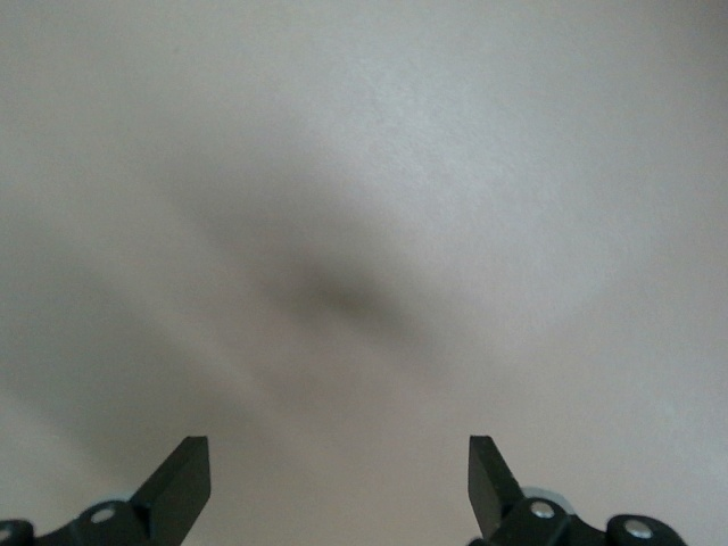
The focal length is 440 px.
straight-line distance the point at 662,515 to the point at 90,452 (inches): 18.3
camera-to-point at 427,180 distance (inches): 11.9
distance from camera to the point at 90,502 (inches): 14.4
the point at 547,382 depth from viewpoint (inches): 13.0
